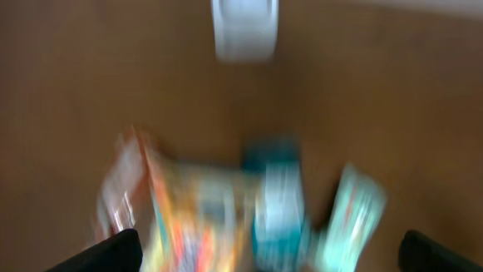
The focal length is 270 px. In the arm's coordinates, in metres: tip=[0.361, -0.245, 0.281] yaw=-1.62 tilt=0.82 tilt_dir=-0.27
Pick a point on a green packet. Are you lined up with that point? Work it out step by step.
Green packet: pixel (338, 244)
Where the gripper would land if it went straight down: (220, 245)
Gap right in the image ≈ 0.151 m
Gap up in the image ≈ 0.002 m
Image right, in the arm's axes = (cos(yaw), sin(yaw)) = (cos(-1.62), sin(-1.62)) = (-0.049, -0.999)
Image up, in the arm's axes = (-sin(yaw), cos(yaw)) = (0.999, -0.049)
Move = gap right × image right + gap up × image up = 0.151 × (-0.049, -0.999) + 0.002 × (0.999, -0.049) = (-0.005, -0.151) m
New position = tip + move = (0.361, -0.245) + (-0.005, -0.151) = (0.356, -0.396) m
Length of the move = √((-0.005)² + (-0.151)²) = 0.151 m
Lined up (within 0.02 m)? 0.151 ≥ 0.02, so no
